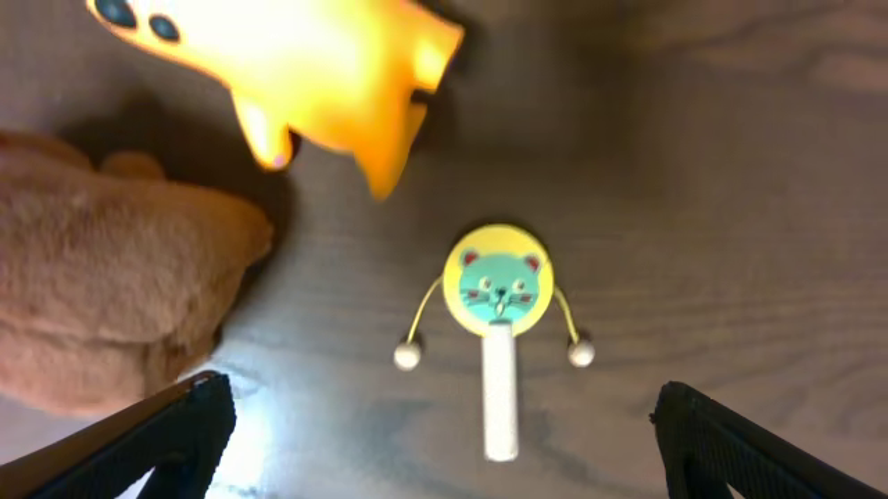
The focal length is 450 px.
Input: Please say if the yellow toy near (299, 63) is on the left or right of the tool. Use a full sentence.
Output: Relative to the end effector, the yellow toy near (299, 63) falls on the left.
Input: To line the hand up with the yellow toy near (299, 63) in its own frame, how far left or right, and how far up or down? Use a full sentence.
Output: In the gripper frame, pointing the fingers straight at the yellow toy near (299, 63) calls for a shift of 5 centimeters to the left and 7 centimeters up.
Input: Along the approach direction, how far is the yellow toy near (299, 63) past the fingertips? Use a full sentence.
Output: Counting only the direction the gripper points, the yellow toy near (299, 63) is ahead of the jaw tips by 9 centimeters.
